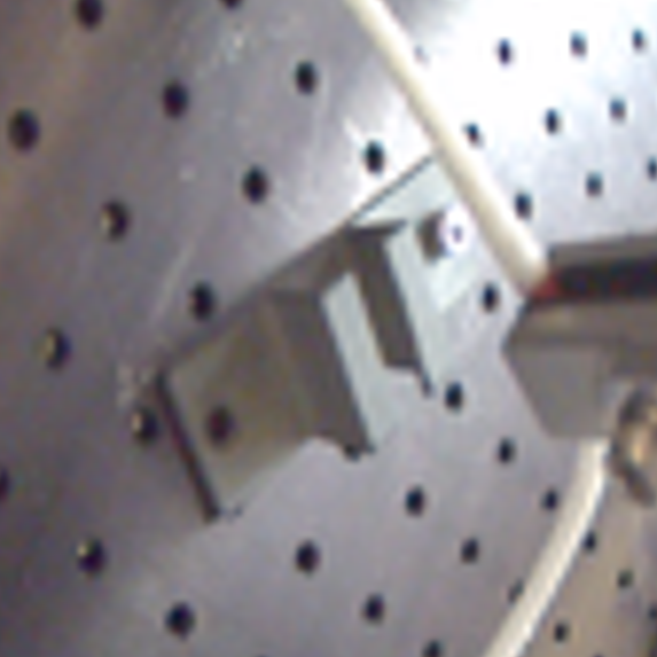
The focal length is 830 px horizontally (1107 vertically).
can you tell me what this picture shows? it's a blurry close-up of a grey metal surface full of small holes, with a bent metal piece in the middle, and a grey part and pale cables on the right.
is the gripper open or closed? i can't tell, since no gripper fingers are clearly visible in the picture.
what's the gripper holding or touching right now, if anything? nothing that i can see
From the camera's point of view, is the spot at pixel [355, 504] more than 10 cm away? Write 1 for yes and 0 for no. 1
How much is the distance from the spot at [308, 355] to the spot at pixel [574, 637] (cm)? 13.7 cm
